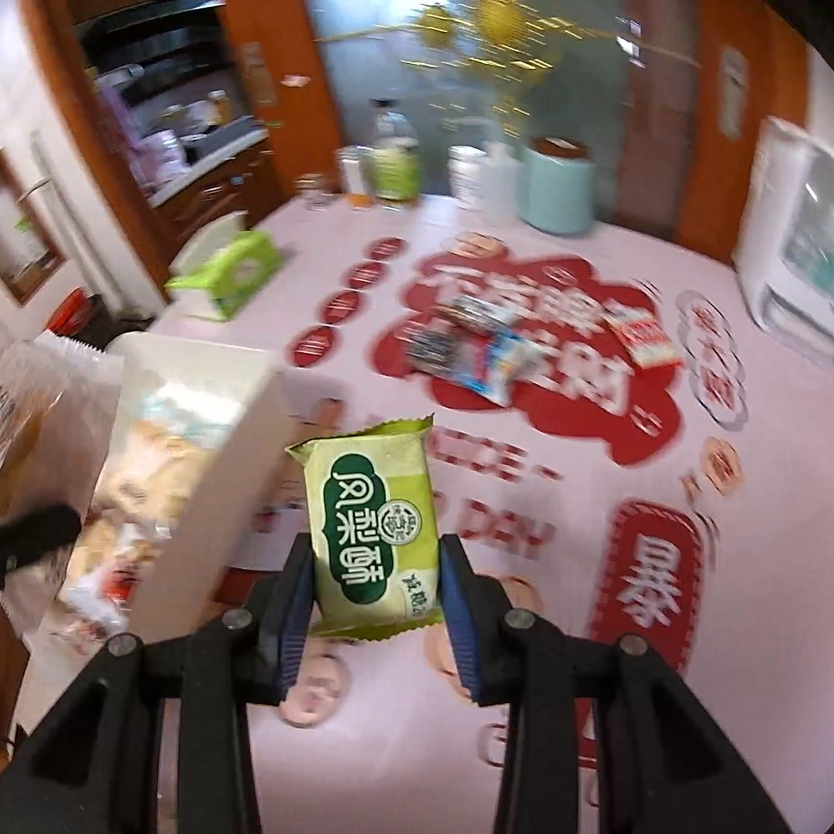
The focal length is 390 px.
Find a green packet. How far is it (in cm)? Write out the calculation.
Location: (366, 482)
Edges: (312, 540), (435, 523)
Size in the image = sqrt((435 - 312)^2 + (540 - 523)^2) = 124 px
Actual size ≈ 3.6 cm
Depth = focal length * actual size / size in the image = 390 * 3.6 / 124 = 11.3 cm
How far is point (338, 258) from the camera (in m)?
0.505
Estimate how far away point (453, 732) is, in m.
0.203
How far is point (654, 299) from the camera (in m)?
0.371
